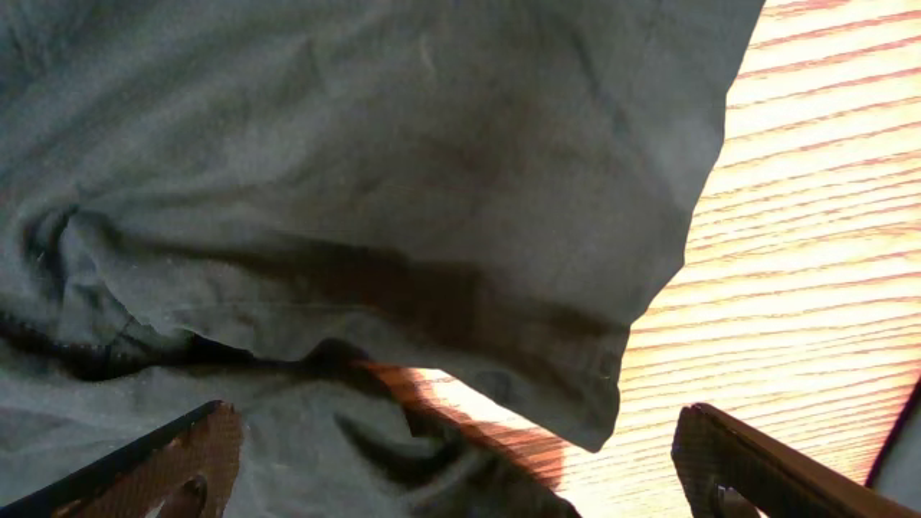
I'm aiming for the dark cloth seen at x=395, y=177: left or right from here?
left
What vertical jog, in the gripper frame, puts the fingertips in line with the dark cloth seen at x=395, y=177?
2.7 centimetres up in the tool frame.
